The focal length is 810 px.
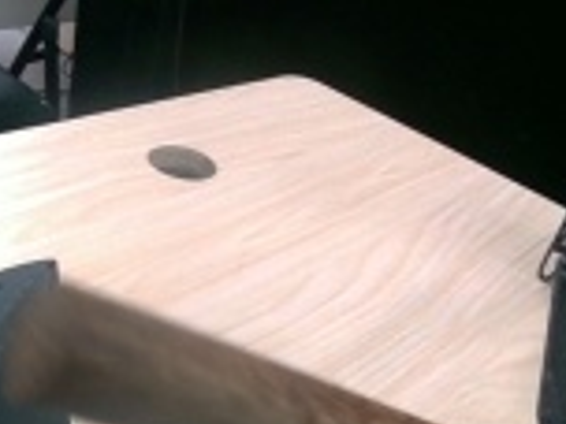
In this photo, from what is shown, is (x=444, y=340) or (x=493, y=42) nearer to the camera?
(x=444, y=340)

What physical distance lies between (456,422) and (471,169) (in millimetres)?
334

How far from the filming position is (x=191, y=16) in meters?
1.674

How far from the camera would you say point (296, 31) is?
1494mm

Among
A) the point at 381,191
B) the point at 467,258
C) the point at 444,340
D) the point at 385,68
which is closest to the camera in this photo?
the point at 444,340

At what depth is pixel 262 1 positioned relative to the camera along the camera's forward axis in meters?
1.533

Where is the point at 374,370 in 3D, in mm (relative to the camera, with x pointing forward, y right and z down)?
(421, 47, 83)

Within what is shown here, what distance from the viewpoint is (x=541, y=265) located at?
563 mm

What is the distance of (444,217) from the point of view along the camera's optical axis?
60.3 centimetres

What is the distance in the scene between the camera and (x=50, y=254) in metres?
0.434

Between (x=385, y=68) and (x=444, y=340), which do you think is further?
(x=385, y=68)

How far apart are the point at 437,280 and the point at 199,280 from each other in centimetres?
16.1

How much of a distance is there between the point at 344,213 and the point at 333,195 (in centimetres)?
2.7

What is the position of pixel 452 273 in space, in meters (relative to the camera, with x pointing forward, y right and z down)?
(0.531, 0.109, 0.041)

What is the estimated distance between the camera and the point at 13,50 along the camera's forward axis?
1798 millimetres

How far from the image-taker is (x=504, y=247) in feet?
1.929

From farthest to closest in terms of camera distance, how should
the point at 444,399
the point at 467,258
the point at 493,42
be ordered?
the point at 493,42 → the point at 467,258 → the point at 444,399

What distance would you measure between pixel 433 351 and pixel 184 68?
4.447ft

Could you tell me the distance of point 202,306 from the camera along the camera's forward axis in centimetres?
43.1

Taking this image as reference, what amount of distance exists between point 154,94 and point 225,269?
4.363 feet

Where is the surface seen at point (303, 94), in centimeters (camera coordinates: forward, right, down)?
(74.8, 1.7, -10.6)

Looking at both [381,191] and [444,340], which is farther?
[381,191]

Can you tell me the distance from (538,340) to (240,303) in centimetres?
18.4
